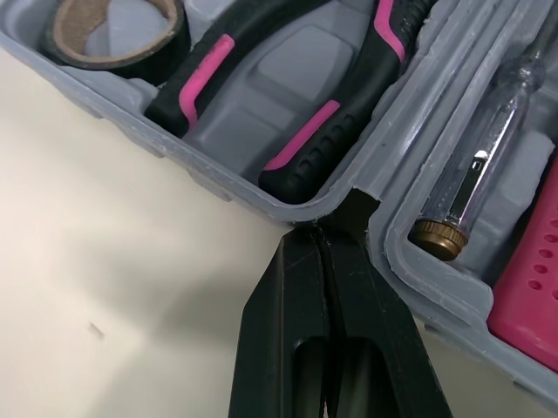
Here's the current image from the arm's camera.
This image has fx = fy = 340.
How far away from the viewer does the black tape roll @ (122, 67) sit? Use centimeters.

9.7 cm

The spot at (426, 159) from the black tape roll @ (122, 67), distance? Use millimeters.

87 mm

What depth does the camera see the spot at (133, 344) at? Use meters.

0.097 m

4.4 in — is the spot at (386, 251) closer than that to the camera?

yes

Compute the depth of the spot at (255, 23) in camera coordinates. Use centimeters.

10.5 cm

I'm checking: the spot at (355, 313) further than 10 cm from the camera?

no

